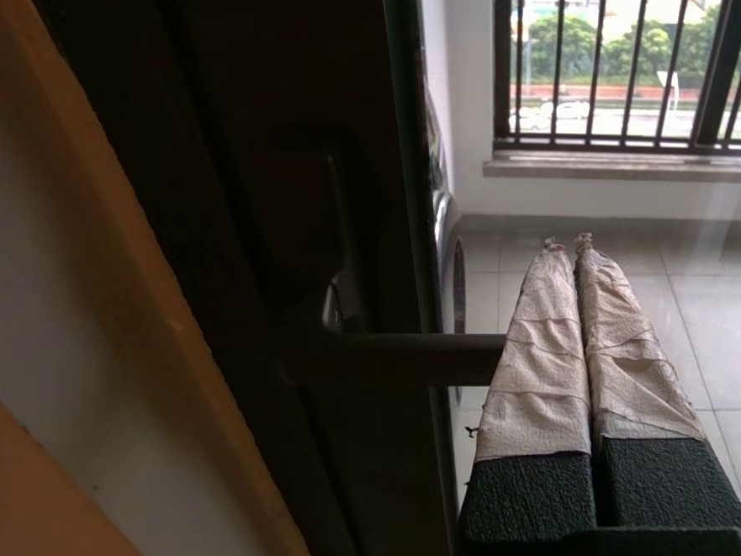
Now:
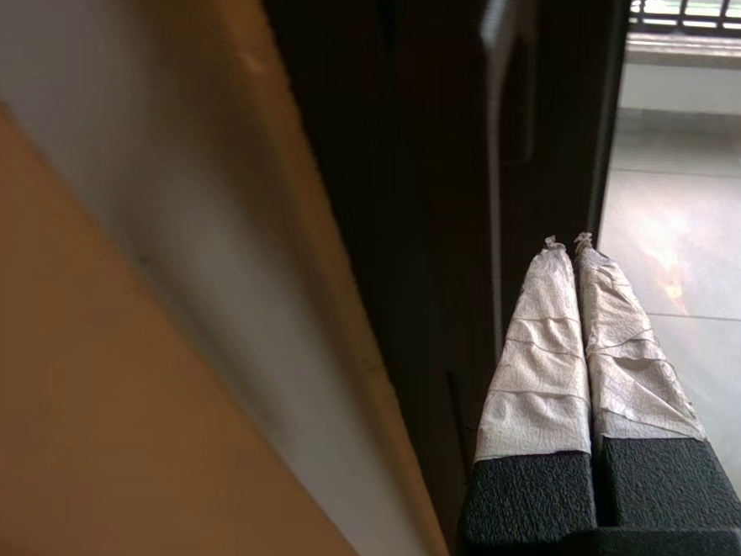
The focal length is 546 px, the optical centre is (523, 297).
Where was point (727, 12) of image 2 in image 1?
[627, 131]
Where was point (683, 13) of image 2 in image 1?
[590, 133]
